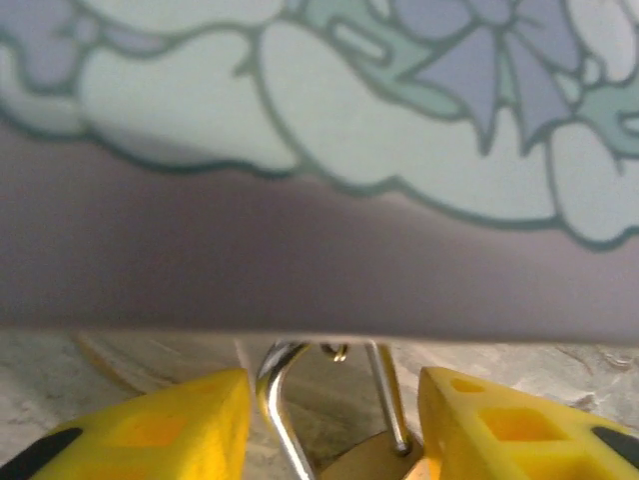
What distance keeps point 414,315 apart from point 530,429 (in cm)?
5.5

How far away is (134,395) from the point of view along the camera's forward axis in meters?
0.088

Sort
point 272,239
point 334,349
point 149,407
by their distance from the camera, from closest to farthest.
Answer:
1. point 272,239
2. point 149,407
3. point 334,349

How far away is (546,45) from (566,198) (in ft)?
0.042

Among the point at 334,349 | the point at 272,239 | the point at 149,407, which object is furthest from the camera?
the point at 334,349

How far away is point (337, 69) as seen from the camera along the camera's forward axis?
0.086 feet

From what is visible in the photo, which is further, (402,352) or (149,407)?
(402,352)

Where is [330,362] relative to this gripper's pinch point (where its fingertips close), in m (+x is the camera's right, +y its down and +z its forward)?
(0.000, -0.003, 0.010)

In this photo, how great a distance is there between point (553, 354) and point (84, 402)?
133mm

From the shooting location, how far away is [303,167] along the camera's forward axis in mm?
25

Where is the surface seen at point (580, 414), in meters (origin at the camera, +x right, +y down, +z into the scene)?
(0.043, 0.029, 0.065)

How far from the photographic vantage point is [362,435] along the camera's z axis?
0.341 ft

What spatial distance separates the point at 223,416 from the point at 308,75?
62 millimetres

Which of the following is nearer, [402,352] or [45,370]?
[45,370]

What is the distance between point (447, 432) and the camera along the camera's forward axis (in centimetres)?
6.4

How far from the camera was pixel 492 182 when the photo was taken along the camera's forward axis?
0.030 metres

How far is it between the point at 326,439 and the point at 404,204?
91mm

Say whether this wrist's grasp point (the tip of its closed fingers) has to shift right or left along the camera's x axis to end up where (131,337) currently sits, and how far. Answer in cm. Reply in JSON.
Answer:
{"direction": "left", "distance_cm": 4.5}

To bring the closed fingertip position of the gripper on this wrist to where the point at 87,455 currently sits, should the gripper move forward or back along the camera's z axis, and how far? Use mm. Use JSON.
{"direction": "back", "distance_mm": 36}

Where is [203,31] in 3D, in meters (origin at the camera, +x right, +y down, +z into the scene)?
(-0.008, -0.013, 0.025)

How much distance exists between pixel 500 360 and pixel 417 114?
0.112m

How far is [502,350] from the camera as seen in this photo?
0.119 metres

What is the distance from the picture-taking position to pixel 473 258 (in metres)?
0.029

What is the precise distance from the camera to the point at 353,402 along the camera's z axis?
0.340 feet

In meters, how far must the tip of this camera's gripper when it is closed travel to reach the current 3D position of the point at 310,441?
0.018

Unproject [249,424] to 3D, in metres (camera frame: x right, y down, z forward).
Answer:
(-0.017, 0.042, 0.088)
